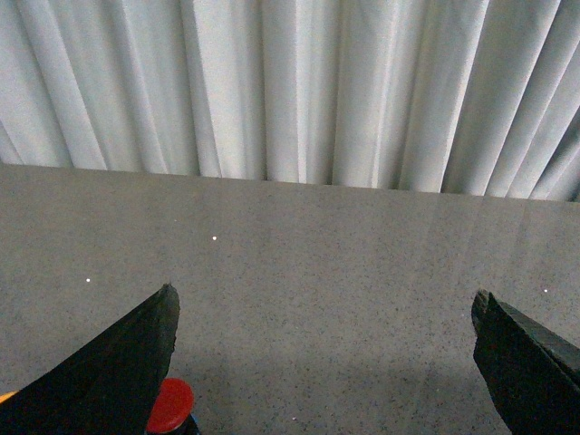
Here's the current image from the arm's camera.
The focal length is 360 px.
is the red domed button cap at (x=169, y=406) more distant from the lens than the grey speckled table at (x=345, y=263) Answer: no
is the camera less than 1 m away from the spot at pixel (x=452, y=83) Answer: yes
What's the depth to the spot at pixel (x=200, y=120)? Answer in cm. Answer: 64.2 cm
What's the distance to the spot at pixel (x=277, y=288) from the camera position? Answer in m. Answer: 0.457 m
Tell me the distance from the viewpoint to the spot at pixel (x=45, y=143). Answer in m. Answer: 0.715 m
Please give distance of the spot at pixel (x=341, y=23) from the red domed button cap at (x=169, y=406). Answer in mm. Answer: 573 mm
